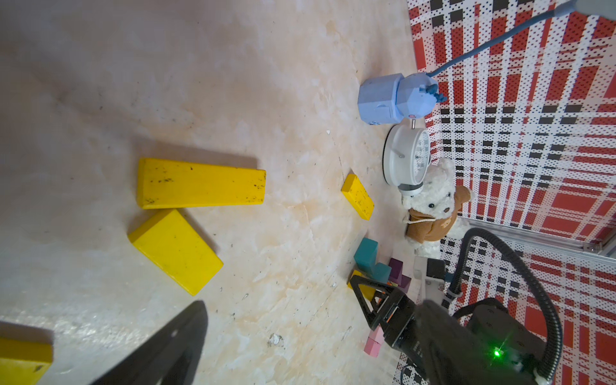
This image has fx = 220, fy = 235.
### Should the hand be moved left or right to match up with the teal block at (364, 257)?
right

### In gripper-forward terms, how far away is the teal block at (364, 257) from the tips in cm? Leave out the unit.
22.3

### What would it take, sideways and vertically, for the arm to point at the yellow bar at (174, 183) in cm? Leave out the unit. Use signs: + is right and down.
(-9.1, -2.7)

### How far is it, along the gripper's heading, from the fingertips to the yellow bar at (174, 183) in cm? Leave out the unit.
6.8

